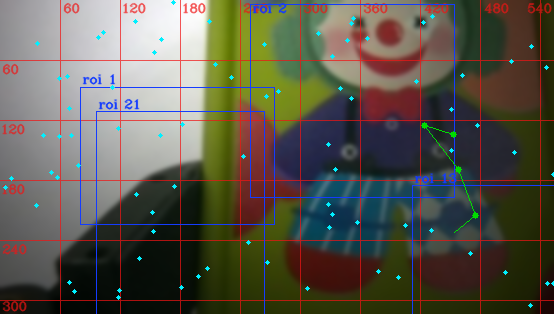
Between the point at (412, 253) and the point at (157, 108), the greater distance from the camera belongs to the point at (157, 108).
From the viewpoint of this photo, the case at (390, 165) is 86 mm away.
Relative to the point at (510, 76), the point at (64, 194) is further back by 140 mm.
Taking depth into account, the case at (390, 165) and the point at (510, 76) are 30 mm apart.
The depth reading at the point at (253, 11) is 94 mm.
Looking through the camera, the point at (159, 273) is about 73 mm away.
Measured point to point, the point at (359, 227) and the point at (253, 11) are 46 mm apart.
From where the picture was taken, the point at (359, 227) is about 85 mm away.
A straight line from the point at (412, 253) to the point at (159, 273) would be 42 mm long.
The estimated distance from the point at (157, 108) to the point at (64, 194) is 59 mm.
